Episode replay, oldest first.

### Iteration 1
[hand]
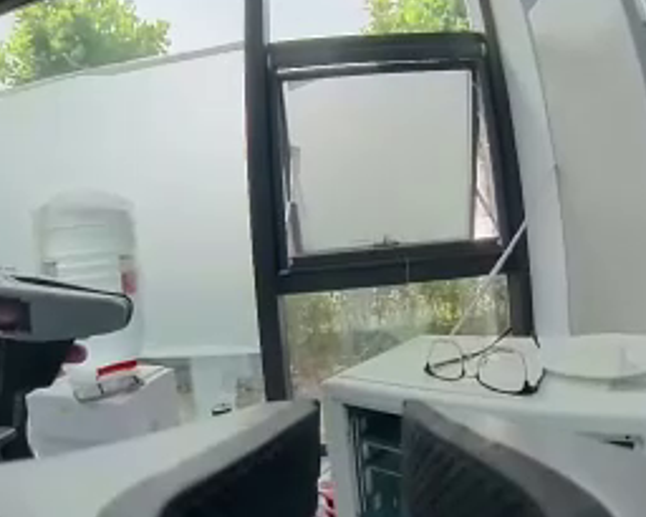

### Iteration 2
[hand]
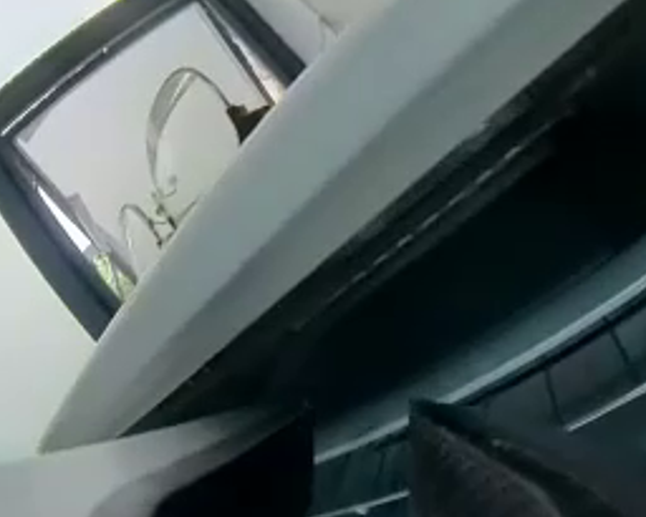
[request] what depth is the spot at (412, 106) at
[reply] 0.05 m
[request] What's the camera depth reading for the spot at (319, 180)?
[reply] 0.06 m
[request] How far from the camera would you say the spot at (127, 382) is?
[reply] 0.12 m
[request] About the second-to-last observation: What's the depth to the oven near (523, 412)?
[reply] 0.30 m
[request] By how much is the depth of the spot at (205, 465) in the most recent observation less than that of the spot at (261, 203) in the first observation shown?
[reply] 1.24 m
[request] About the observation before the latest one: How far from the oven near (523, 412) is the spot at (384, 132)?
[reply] 1.32 m
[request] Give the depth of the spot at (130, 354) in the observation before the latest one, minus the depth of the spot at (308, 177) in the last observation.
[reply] 0.87 m
